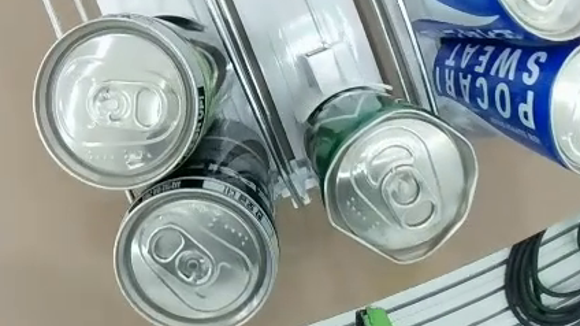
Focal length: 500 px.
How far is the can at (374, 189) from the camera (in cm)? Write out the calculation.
True size ≈ 4.6 cm
Opposite edges: (349, 234), (420, 109)
Apparent size = √((420 - 349)² + (234 - 109)²) = 144 px
Depth = focal length · true size / apparent size = 500 · 4.6 / 144 = 16.0 cm
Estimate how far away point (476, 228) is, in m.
0.303
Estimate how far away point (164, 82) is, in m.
0.144
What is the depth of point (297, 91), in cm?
27.8
